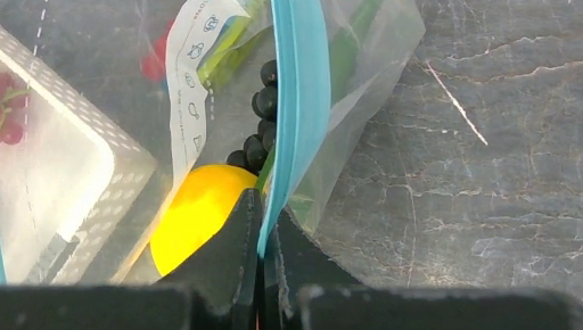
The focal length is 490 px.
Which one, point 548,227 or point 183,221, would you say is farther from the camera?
point 548,227

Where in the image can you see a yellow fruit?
[199, 208]

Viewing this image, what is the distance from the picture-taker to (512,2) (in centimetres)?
32.9

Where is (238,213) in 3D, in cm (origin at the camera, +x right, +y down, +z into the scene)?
(-1.3, 1.2, 12.2)

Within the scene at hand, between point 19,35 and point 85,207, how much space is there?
0.706 ft

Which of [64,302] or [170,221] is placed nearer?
[64,302]

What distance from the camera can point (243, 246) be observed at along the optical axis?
0.099 meters

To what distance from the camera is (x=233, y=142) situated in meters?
0.366

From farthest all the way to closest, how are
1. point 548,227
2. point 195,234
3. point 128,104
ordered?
point 128,104, point 548,227, point 195,234

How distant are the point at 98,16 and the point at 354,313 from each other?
421 millimetres

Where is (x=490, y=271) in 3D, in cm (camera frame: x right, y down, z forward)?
(12.7, 6.8, 32.5)

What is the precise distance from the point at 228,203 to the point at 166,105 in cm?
15.2

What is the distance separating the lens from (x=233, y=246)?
99 millimetres

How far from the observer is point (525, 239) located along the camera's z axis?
1.056 ft

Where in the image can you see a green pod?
(356, 26)

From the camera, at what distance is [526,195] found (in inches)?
12.70

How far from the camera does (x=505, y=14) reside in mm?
330

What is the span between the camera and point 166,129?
376 millimetres

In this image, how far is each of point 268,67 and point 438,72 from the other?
0.118 m
